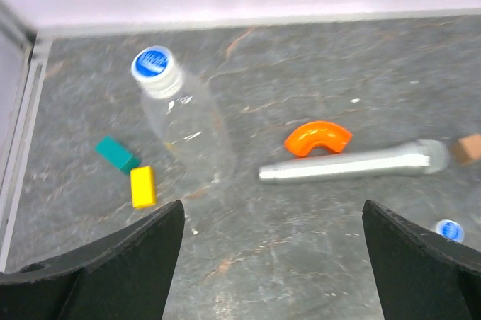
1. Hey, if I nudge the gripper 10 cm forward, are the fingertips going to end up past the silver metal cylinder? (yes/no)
No.
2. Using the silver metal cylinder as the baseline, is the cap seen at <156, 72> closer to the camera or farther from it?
Closer.
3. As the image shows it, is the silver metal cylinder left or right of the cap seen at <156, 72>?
Right.
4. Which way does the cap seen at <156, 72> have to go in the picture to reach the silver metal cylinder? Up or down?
Down.
